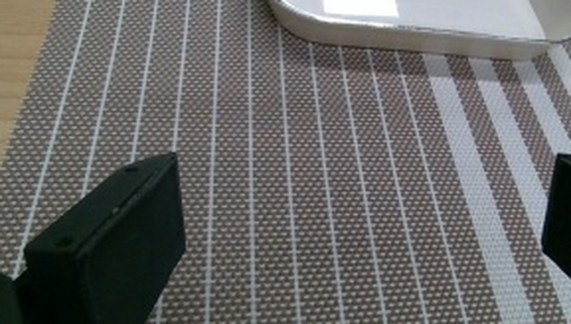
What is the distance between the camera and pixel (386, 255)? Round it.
Roughly 14 cm
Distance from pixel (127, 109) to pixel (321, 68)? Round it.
Roughly 7 cm
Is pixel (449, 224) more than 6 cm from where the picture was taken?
Yes
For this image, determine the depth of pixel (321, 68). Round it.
Roughly 17 cm
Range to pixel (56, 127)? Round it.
Roughly 15 cm
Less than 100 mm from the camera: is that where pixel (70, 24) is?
No
